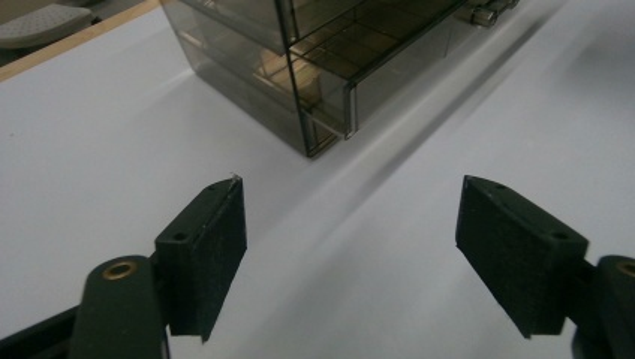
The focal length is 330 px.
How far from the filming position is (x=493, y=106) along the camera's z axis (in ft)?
0.673

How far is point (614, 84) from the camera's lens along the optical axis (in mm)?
206

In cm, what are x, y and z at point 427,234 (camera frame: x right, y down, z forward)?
(5.4, 2.7, 16.1)

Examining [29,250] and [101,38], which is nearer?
[29,250]

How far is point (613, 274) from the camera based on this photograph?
60 millimetres

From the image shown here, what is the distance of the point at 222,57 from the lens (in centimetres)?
19.0

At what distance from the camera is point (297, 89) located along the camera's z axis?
151mm

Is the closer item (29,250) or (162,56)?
(29,250)

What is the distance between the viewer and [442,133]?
0.196 meters

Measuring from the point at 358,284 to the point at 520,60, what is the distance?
0.649 ft

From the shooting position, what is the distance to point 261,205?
0.588 ft

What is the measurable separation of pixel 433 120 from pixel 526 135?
5.3 cm

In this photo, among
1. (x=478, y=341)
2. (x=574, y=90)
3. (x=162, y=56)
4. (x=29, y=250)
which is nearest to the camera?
(x=478, y=341)

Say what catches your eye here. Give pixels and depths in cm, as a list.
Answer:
- box (315, 68): 14.7 cm

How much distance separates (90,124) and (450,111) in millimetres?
249

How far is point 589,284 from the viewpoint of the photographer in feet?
0.210

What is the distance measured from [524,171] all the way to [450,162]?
3.9 centimetres

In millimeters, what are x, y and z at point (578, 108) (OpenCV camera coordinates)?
(160, -44, 198)
